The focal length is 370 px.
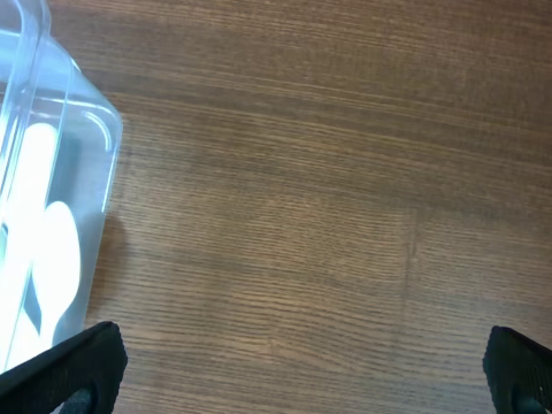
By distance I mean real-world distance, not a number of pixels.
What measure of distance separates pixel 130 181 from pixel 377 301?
0.547 ft

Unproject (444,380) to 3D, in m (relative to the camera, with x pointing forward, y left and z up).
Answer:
(0.213, -0.100, -0.103)

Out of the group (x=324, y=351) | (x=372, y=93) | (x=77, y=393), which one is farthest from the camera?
(x=372, y=93)

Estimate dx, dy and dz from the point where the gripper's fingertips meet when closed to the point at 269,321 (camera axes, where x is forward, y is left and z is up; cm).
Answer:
(12.6, 1.0, -3.3)

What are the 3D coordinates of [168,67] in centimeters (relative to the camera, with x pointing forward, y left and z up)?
(24.4, 6.8, 9.0)

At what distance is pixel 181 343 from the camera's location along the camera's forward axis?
0.220 meters

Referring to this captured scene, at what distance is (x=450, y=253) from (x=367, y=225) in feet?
0.178

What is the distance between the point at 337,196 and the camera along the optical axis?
0.753 ft

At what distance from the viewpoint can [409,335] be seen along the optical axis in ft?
0.712

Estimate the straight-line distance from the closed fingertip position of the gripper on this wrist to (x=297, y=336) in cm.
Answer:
13.1

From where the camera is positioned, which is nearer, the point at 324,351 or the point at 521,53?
the point at 324,351

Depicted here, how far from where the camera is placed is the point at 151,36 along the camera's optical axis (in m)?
0.247

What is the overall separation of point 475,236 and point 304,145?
0.121 metres

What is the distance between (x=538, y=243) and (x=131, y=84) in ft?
0.907

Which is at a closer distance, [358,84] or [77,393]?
[77,393]

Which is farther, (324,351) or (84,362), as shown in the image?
(324,351)

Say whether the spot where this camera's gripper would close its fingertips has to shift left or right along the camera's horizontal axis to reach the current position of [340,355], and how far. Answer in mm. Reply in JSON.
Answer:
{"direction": "right", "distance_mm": 32}

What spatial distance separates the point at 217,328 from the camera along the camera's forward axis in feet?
0.724

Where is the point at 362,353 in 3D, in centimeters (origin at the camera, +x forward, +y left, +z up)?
(21.6, -5.2, -8.6)

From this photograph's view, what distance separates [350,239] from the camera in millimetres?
226

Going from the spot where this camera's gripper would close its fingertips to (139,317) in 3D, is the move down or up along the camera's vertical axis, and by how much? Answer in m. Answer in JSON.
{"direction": "down", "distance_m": 0.030}

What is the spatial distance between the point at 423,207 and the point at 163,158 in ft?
0.539

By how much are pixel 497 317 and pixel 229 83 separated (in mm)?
222

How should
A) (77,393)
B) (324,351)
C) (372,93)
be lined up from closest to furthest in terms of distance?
(77,393) < (324,351) < (372,93)

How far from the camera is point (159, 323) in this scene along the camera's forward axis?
22.2 cm

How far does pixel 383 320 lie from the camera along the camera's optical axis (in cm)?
21.9

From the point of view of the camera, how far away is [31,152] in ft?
0.739
